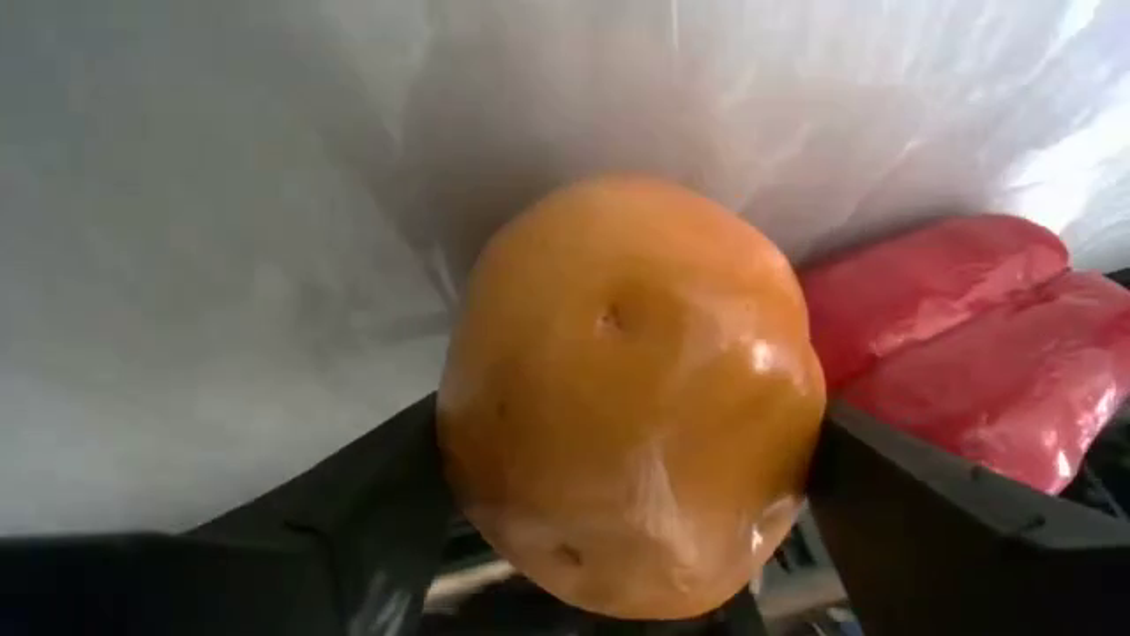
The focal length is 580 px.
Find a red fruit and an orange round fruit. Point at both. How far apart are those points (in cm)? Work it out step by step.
Red fruit: at (971, 354), depth ~ 11.9 cm
Orange round fruit: at (629, 389), depth ~ 7.5 cm
Offset in the image plane ~ 7.6 cm
Depth offset = 11.9 - 7.5 = 4.4 cm
Straight-line distance = sqrt(offset in the image plane**2 + depth offset**2) = sqrt(7.6**2 + 4.4**2) = 8.8 cm
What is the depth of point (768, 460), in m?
0.083
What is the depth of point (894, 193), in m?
0.121
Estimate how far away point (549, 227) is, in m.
0.082
